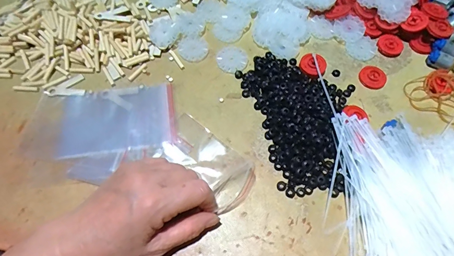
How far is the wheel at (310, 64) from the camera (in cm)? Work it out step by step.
Edge pixels: (298, 65), (326, 65)
Actual size ≈ 3.5 cm
Size in the image = 326 − 298 = 28 px
Focal length ≈ 290 px
Distance from the camera = focal length × actual size ÷ size in the image = 290 × 3.5 ÷ 28 = 36.2 cm
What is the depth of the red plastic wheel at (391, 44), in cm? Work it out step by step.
Edge pixels: (376, 45), (403, 45)
Actual size ≈ 3.6 cm
Size in the image = 403 − 376 = 27 px
Distance from the camera = focal length × actual size ÷ size in the image = 290 × 3.6 ÷ 27 = 38.7 cm
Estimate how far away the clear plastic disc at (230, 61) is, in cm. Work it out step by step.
Edge pixels: (216, 60), (248, 60)
Actual size ≈ 4.1 cm
Size in the image = 248 − 216 = 32 px
Distance from the camera = focal length × actual size ÷ size in the image = 290 × 4.1 ÷ 32 = 37.2 cm
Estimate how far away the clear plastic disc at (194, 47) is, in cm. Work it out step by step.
Edge pixels: (177, 49), (208, 49)
Actual size ≈ 4.0 cm
Size in the image = 208 − 177 = 31 px
Distance from the camera = focal length × actual size ÷ size in the image = 290 × 4.0 ÷ 31 = 37.4 cm
